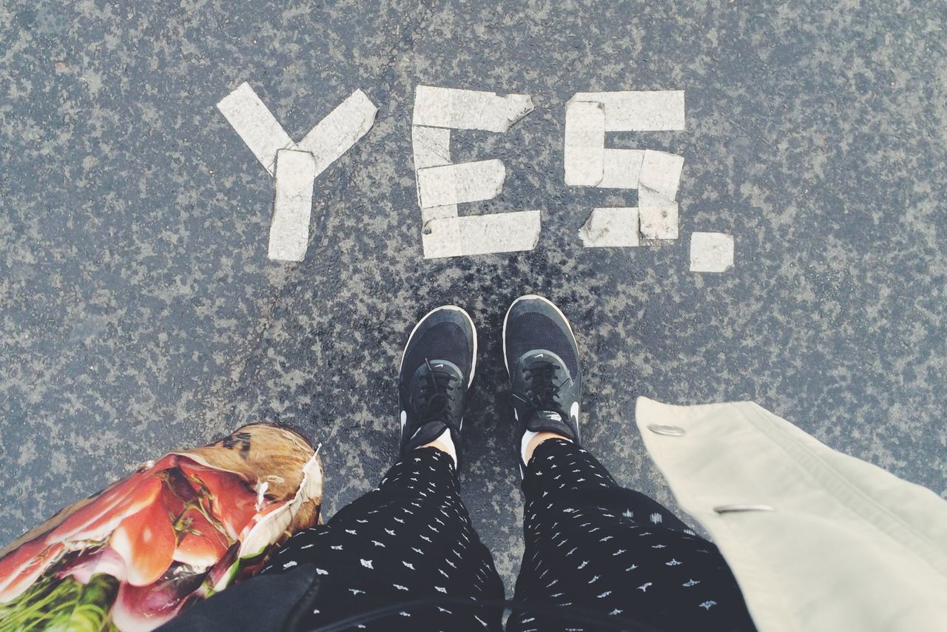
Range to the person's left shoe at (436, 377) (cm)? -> 86.0
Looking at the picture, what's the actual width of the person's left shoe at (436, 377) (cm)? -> 9.4
